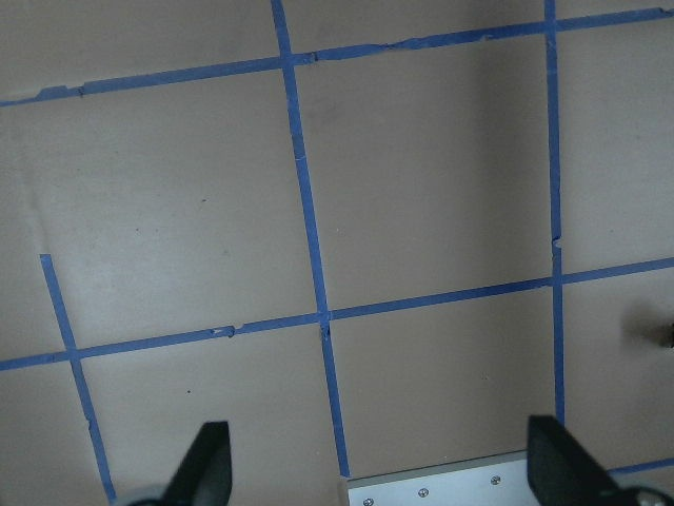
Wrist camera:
| proximity winner point (x=72, y=465) vs point (x=349, y=55) | Point (x=349, y=55). |
| which farther point (x=246, y=462) or point (x=248, y=135) | Point (x=246, y=462). |
| camera range to point (x=239, y=293) | 18.7 inches. |
